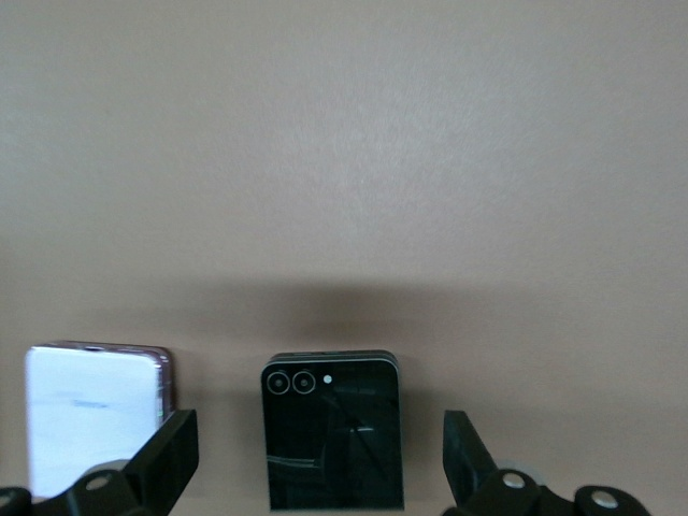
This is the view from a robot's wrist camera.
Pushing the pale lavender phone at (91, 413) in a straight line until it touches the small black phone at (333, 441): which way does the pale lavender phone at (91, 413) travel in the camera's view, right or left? right
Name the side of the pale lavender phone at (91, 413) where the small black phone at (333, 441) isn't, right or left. left
